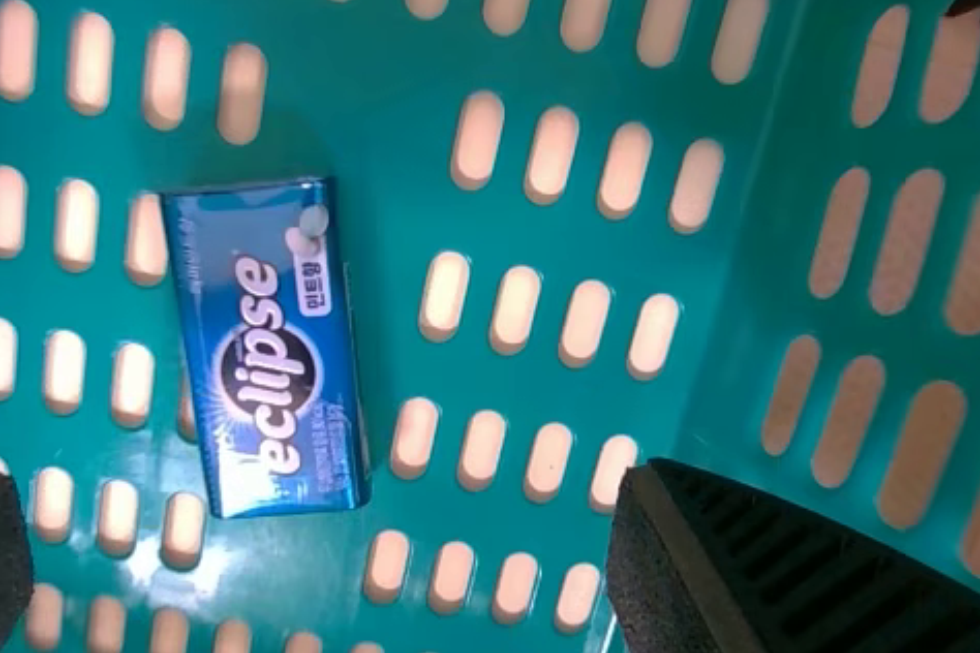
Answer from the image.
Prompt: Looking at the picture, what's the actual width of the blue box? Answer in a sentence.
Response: The width of the blue box is 37mm.

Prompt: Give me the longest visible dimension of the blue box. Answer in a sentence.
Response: The actual length of the blue box is close to 74mm.

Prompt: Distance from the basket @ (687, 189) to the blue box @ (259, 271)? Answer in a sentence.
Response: The blue box @ (259, 271) and the basket @ (687, 189) are 104mm apart.

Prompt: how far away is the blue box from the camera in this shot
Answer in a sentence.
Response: Seen from the camera, the blue box lies at a depth of 174mm.

